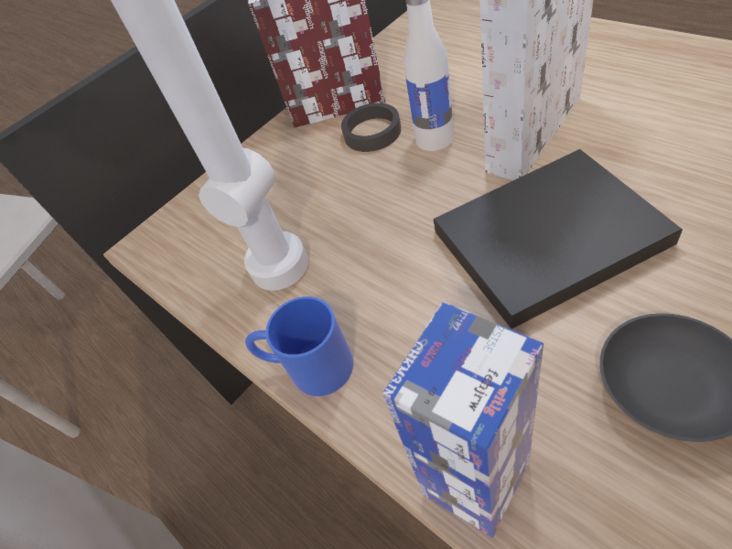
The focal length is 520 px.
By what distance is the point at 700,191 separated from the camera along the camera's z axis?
65.2 centimetres

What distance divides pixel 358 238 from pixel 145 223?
1.181 feet

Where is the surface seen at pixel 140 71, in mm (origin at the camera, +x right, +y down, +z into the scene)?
(-352, -317, 819)

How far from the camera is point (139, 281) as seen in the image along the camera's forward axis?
2.477ft

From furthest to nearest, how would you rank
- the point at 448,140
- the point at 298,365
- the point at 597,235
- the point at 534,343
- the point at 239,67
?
the point at 239,67 → the point at 448,140 → the point at 597,235 → the point at 298,365 → the point at 534,343

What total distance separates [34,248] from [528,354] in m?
1.225

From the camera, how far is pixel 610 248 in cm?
59.4

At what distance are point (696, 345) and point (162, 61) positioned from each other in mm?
571

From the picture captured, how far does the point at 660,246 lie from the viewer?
0.597 meters

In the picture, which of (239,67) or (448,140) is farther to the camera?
(239,67)

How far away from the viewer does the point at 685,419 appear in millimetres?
488

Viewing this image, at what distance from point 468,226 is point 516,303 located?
128 mm

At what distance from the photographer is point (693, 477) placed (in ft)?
1.515

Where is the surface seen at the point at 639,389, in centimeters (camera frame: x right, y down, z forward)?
(26.8, 11.3, 51.4)

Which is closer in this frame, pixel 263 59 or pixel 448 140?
pixel 448 140

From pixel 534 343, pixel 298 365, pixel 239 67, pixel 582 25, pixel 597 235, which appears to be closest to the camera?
pixel 534 343

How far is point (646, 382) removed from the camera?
0.517 meters

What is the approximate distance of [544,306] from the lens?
1.911 ft

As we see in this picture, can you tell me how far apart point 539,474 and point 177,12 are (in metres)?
0.522

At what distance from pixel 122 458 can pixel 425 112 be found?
113.6 centimetres

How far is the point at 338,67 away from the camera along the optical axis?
0.838 metres

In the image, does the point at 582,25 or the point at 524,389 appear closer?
the point at 524,389

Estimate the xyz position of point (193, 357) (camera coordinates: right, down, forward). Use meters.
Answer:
(-0.385, 0.185, 1.172)
